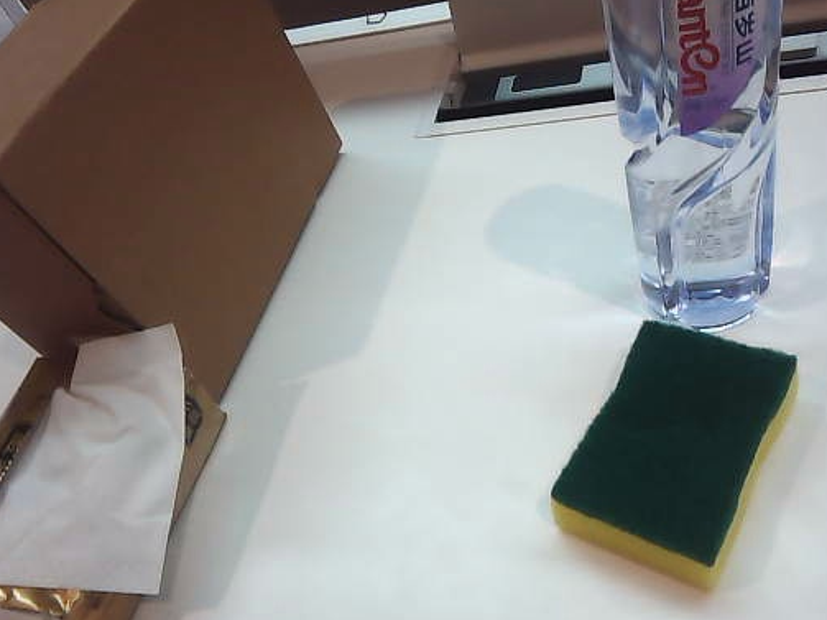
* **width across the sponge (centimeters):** 6.7
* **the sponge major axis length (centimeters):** 10.5
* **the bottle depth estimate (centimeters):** 28.2
